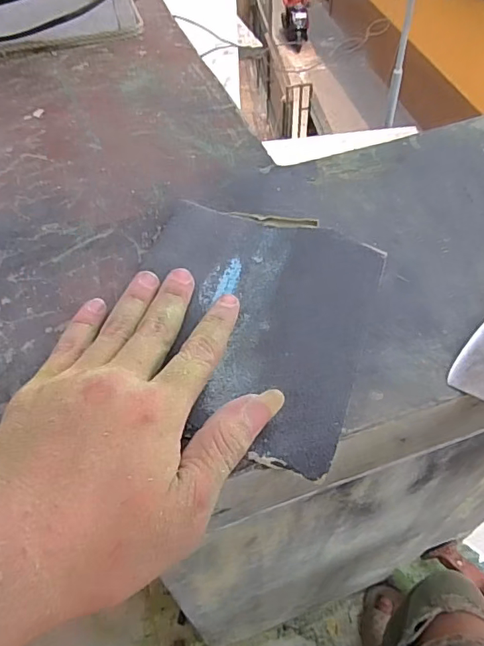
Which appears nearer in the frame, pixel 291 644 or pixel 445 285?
pixel 445 285

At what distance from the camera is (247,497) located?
0.766 ft

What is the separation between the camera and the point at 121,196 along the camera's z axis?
32.5cm

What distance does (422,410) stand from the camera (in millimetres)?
223

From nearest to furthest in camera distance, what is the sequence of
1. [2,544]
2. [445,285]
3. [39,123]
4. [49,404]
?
[2,544] → [49,404] → [445,285] → [39,123]

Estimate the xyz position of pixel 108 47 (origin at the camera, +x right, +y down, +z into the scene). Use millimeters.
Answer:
(-132, -273, 476)

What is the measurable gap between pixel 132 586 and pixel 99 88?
1.325ft

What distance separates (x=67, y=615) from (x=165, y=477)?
50mm

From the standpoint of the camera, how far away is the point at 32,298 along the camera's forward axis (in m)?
0.27

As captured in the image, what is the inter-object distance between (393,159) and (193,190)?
5.73 inches

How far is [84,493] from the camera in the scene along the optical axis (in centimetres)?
16.2

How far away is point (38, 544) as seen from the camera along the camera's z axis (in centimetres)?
14.8

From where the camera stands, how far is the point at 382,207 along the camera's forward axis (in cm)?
31.1

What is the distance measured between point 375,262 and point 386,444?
0.10 meters

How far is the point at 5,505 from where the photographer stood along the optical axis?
0.15 metres

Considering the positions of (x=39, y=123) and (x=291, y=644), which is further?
(x=291, y=644)

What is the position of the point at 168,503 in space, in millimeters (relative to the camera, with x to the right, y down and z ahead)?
(-26, 63, 169)

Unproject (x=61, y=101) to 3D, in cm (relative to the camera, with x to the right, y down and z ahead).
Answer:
(-15.4, -19.0, 41.1)

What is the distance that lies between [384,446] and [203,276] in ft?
0.44

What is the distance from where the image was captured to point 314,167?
34.2 centimetres

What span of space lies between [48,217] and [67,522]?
0.22 m

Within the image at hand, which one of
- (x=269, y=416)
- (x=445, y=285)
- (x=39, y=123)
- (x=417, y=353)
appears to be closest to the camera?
(x=269, y=416)

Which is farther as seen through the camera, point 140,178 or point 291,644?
point 291,644
